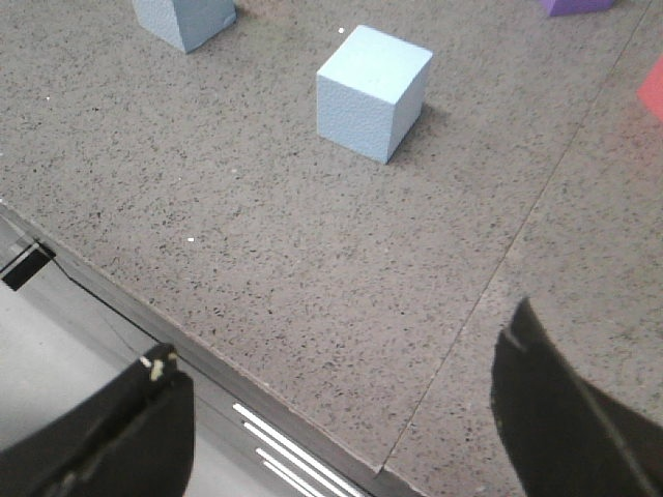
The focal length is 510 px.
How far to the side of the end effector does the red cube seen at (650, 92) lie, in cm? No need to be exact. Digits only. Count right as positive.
25
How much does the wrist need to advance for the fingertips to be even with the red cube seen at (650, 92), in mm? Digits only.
327
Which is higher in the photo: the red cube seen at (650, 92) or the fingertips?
the red cube seen at (650, 92)
